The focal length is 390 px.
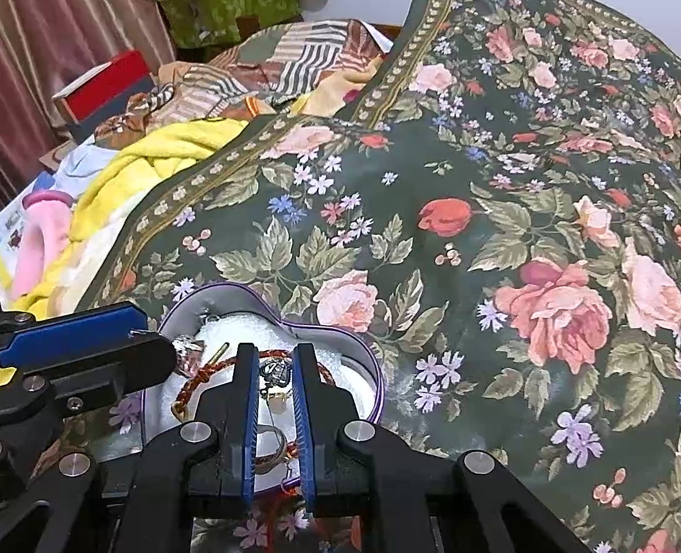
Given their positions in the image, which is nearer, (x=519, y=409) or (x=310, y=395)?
(x=310, y=395)

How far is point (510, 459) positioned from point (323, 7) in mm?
1768

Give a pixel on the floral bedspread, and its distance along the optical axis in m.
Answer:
[531, 222], 0.189 m

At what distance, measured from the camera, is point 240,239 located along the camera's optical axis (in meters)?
0.22

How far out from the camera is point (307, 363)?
111 mm

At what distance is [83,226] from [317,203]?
0.974ft

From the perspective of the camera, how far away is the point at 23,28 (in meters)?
0.90

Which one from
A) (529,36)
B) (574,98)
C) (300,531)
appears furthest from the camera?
(529,36)

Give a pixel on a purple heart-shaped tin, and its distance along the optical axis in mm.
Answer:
(374, 378), 143 mm

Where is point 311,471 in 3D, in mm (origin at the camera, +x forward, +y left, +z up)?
(74, 5, -41)

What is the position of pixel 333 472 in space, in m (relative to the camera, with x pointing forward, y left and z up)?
(0.074, 0.000, -0.041)

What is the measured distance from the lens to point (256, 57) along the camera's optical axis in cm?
87.6

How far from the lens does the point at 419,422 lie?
0.16m

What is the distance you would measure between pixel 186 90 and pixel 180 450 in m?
0.81

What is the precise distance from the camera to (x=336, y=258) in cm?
21.2

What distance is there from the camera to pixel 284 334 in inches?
6.59

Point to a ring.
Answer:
(271, 442)

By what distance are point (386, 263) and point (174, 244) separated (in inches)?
5.06

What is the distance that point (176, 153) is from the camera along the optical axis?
1.241 ft

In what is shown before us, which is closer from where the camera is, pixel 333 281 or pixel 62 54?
pixel 333 281
